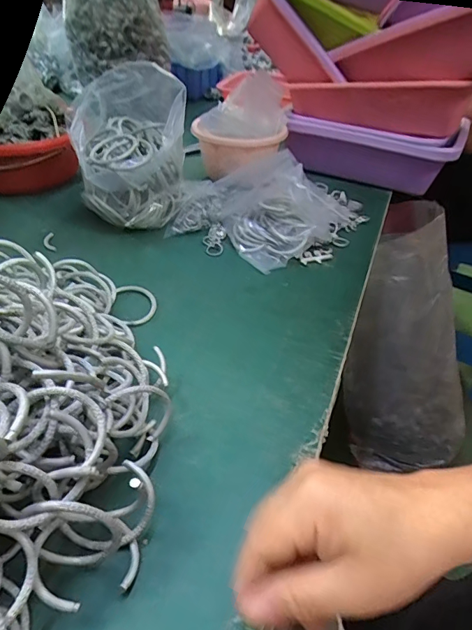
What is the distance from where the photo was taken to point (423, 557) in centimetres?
20.4

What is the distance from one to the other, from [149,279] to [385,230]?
0.713m

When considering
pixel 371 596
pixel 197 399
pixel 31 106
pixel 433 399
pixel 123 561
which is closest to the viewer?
pixel 371 596

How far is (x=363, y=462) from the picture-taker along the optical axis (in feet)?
3.702

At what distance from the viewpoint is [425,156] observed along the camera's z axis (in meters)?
0.639

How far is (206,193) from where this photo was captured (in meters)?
0.645

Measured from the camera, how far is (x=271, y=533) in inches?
8.48

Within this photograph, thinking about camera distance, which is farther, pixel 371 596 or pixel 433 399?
pixel 433 399

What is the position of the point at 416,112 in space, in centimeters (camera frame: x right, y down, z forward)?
(27.3, -30.5, 66.1)

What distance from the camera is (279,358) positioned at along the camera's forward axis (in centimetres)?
42.8

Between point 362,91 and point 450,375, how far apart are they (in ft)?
2.211

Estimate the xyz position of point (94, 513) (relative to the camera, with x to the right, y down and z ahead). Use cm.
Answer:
(-7.6, 10.6, 23.4)

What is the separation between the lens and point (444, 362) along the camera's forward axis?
1017 mm

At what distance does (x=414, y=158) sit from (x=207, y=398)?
1.649ft

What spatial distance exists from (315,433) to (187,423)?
4.18 inches

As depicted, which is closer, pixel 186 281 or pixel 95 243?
pixel 186 281

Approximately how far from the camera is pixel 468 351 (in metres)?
1.215

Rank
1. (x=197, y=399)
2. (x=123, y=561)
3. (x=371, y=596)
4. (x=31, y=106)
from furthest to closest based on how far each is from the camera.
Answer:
1. (x=31, y=106)
2. (x=197, y=399)
3. (x=123, y=561)
4. (x=371, y=596)

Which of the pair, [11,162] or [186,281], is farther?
[11,162]

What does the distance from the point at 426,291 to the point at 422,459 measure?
412 mm

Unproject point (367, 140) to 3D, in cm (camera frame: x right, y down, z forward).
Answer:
(19.9, -26.4, 66.0)

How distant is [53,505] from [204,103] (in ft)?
3.626

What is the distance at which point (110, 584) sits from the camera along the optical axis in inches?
10.49
